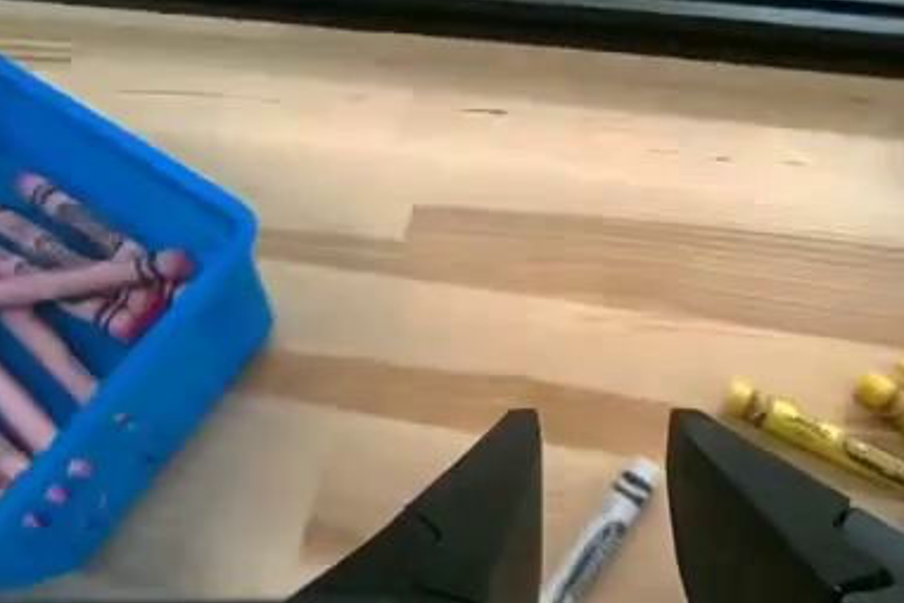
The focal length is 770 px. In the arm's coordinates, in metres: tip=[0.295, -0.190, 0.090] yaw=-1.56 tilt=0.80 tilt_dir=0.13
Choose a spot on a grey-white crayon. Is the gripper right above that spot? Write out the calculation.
Grey-white crayon: at (596, 547)
Going straight down, the gripper lands at: (629, 541)
Offset right in the image: about -0.009 m
Offset up in the image: about -0.002 m
Image right, in the arm's axes = (cos(yaw), sin(yaw)) = (cos(-1.56), sin(-1.56)) = (0.011, -1.000)
Image up, in the arm's axes = (-sin(yaw), cos(yaw)) = (1.000, 0.011)
Move = offset right * image right + offset up * image up = -0.009 * (0.011, -1.000) + (-0.002) * (1.000, 0.011) = (-0.002, 0.009) m
Goal = tip + move = (0.295, -0.190) + (-0.002, 0.009) = (0.293, -0.181) m
Distance to move = sqrt((-0.002)^2 + 0.009^2) = 0.009 m
Lined up (within 0.02 m)? 0.009 < 0.02, so yes
